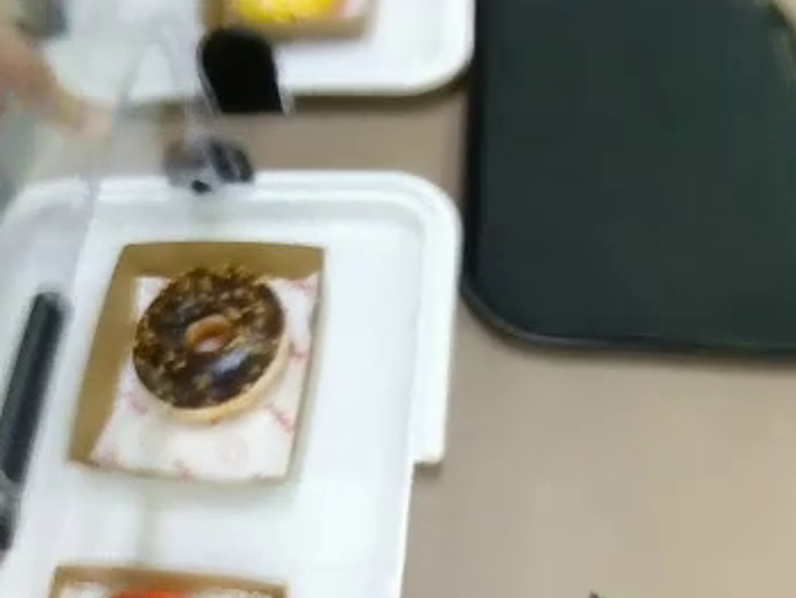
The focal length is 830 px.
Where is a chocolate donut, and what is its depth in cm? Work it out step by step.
Pixel: (210, 334)
Endpoints: (155, 397), (266, 286)
Size in pixels = √((266 − 155)² + (397 − 286)²) = 157 px
Actual size ≈ 9.0 cm
Distance from the camera = focal length × actual size ÷ size in pixels = 830 × 9.0 ÷ 157 = 47.6 cm
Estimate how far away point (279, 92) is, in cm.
54.8
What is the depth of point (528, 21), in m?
0.57
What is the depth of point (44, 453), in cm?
48.4
